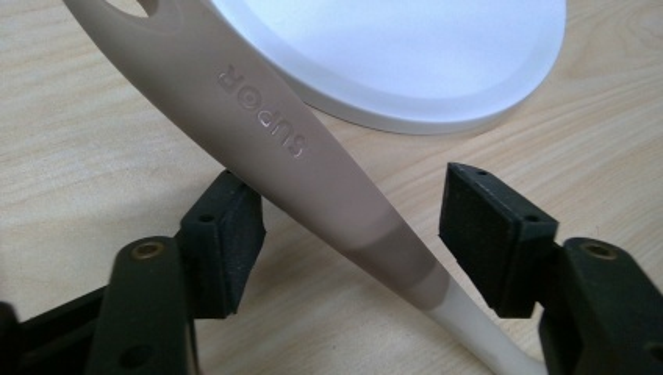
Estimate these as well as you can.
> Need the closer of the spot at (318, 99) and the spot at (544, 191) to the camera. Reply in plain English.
the spot at (318, 99)
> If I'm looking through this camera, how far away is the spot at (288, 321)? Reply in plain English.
Somewhere near 122 mm.
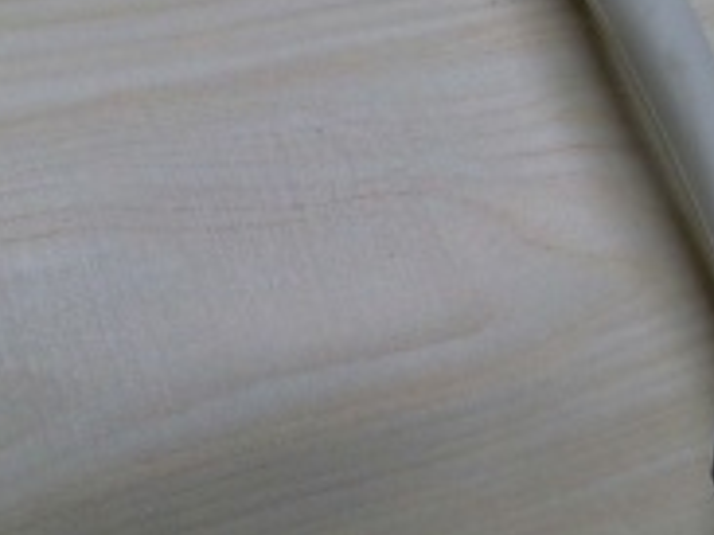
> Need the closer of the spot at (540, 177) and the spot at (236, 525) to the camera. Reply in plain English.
the spot at (236, 525)
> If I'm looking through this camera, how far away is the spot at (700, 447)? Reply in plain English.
Somewhere near 152 mm.
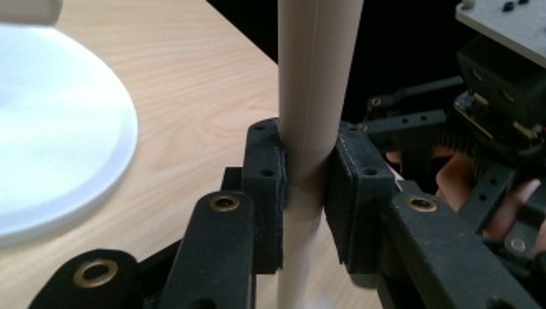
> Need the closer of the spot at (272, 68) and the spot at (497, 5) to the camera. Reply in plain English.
the spot at (497, 5)
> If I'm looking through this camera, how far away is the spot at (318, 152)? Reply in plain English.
Somewhere near 94 mm.
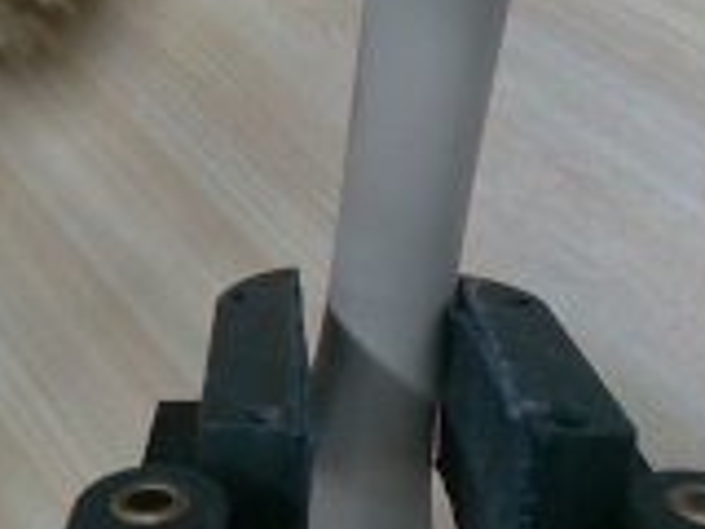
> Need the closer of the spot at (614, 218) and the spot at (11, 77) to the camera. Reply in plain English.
the spot at (614, 218)
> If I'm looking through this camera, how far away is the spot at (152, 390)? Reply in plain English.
Somewhere near 180 mm.
